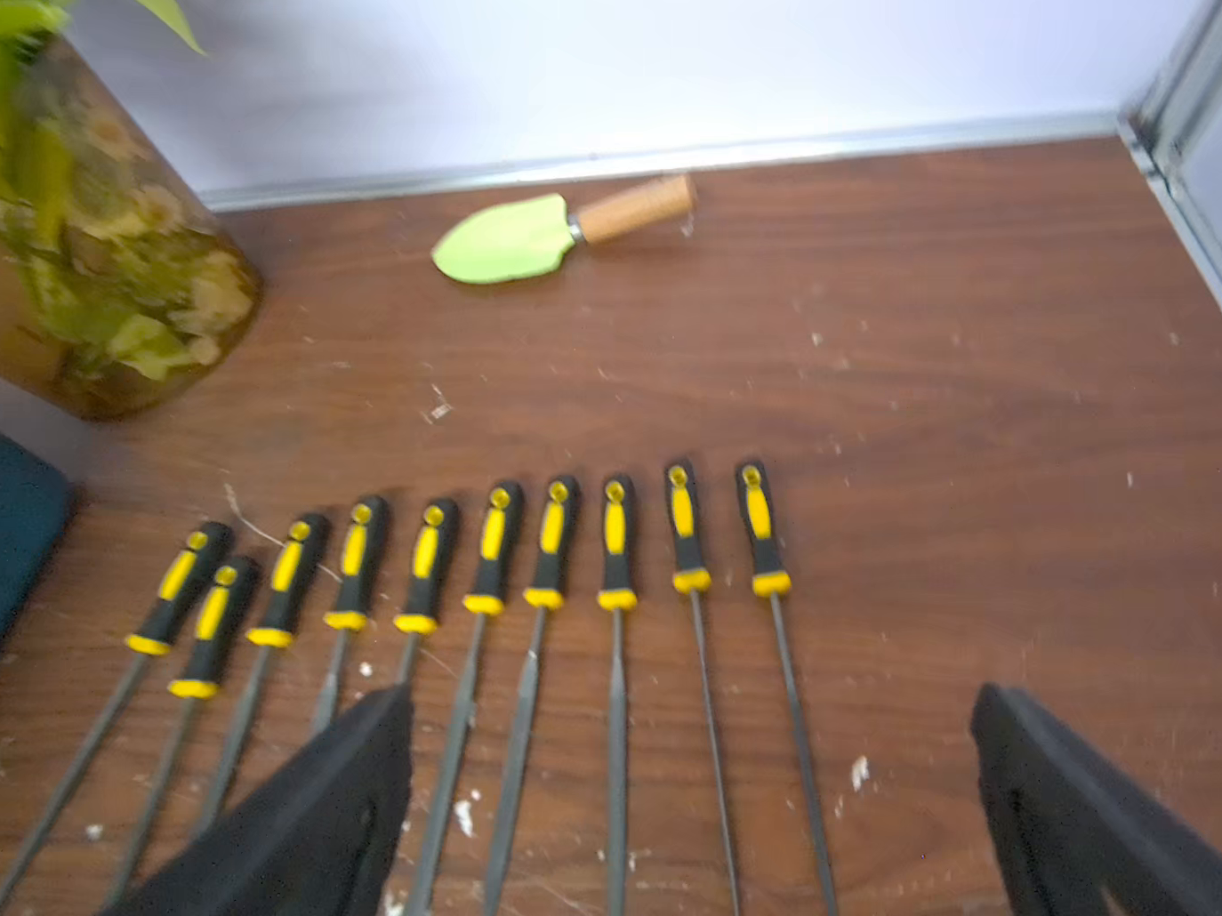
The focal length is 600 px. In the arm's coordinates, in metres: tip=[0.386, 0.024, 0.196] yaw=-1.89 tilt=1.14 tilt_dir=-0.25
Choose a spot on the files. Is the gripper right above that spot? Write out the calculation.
Files: pixel (493, 551)
Where the gripper would land: (731, 830)
Offset right in the picture ≈ -0.113 m
Offset up in the picture ≈ 0.108 m
Picture right, in the arm's axes = (cos(yaw), sin(yaw)) = (cos(-1.89), sin(-1.89)) = (-0.314, -0.949)
Picture up, in the arm's axes = (-sin(yaw), cos(yaw)) = (0.949, -0.314)
Move = offset right * picture right + offset up * picture up = -0.113 * (-0.314, -0.949) + 0.108 * (0.949, -0.314) = (0.138, 0.073) m
New position = tip + move = (0.386, 0.024) + (0.138, 0.073) = (0.524, 0.097) m
Distance to move = sqrt(0.138^2 + 0.073^2) = 0.156 m
Lined up (within 0.02 m)? 0.156 >= 0.02, so no
